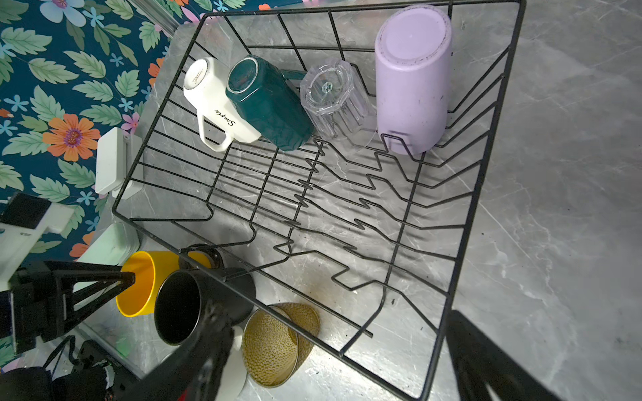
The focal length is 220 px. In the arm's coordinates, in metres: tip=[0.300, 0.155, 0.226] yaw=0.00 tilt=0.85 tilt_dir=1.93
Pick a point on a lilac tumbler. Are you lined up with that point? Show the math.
Lilac tumbler: at (413, 40)
Spot straight below the gripper: (394, 289)
Error right in the picture ≈ 0.048 m
Error up in the picture ≈ 0.182 m
Picture right, in the arm's axes = (cos(yaw), sin(yaw)) = (cos(0.00), sin(0.00)) = (1.000, 0.000)
Picture up, in the arm's axes = (-sin(yaw), cos(yaw)) = (0.000, 1.000)
Move = error right · picture right + error up · picture up = 0.048 · (1.000, 0.000) + 0.182 · (0.000, 1.000) = (0.048, 0.182) m
New position = tip + move = (0.300, 0.155) + (0.048, 0.182) = (0.348, 0.337) m
Distance to move = √(0.048² + 0.182²) = 0.188 m
Lined up (within 0.02 m)? 0.188 ≥ 0.02, so no
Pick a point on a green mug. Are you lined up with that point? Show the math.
Green mug: at (261, 95)
Spot straight below the gripper: (394, 289)
Error right in the picture ≈ -0.118 m
Error up in the picture ≈ 0.201 m
Picture right, in the arm's axes = (cos(yaw), sin(yaw)) = (cos(0.00), sin(0.00)) = (1.000, 0.000)
Picture up, in the arm's axes = (-sin(yaw), cos(yaw)) = (0.000, 1.000)
Move = error right · picture right + error up · picture up = -0.118 · (1.000, 0.000) + 0.201 · (0.000, 1.000) = (-0.118, 0.201) m
New position = tip + move = (0.300, 0.155) + (-0.118, 0.201) = (0.182, 0.356) m
Distance to move = √((-0.118)² + 0.201²) = 0.233 m
Lined up (within 0.02 m)? 0.233 ≥ 0.02, so no
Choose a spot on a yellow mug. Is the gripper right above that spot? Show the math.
Yellow mug: at (145, 268)
Spot straight below the gripper: (394, 289)
Error right in the picture ≈ -0.357 m
Error up in the picture ≈ 0.024 m
Picture right, in the arm's axes = (cos(yaw), sin(yaw)) = (cos(0.00), sin(0.00)) = (1.000, 0.000)
Picture up, in the arm's axes = (-sin(yaw), cos(yaw)) = (0.000, 1.000)
Move = error right · picture right + error up · picture up = -0.357 · (1.000, 0.000) + 0.024 · (0.000, 1.000) = (-0.357, 0.024) m
New position = tip + move = (0.300, 0.155) + (-0.357, 0.024) = (-0.057, 0.179) m
Distance to move = √((-0.357)² + 0.024²) = 0.358 m
Lined up (within 0.02 m)? 0.358 ≥ 0.02, so no
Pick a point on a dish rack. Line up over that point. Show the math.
Dish rack: at (346, 234)
Spot straight below the gripper: (394, 289)
Error right in the picture ≈ -0.062 m
Error up in the picture ≈ 0.066 m
Picture right, in the arm's axes = (cos(yaw), sin(yaw)) = (cos(0.00), sin(0.00)) = (1.000, 0.000)
Picture up, in the arm's axes = (-sin(yaw), cos(yaw)) = (0.000, 1.000)
Move = error right · picture right + error up · picture up = -0.062 · (1.000, 0.000) + 0.066 · (0.000, 1.000) = (-0.062, 0.066) m
New position = tip + move = (0.300, 0.155) + (-0.062, 0.066) = (0.238, 0.221) m
Distance to move = √((-0.062)² + 0.066²) = 0.091 m
Already lined up (within 0.02 m)? 0.091 ≥ 0.02, so no
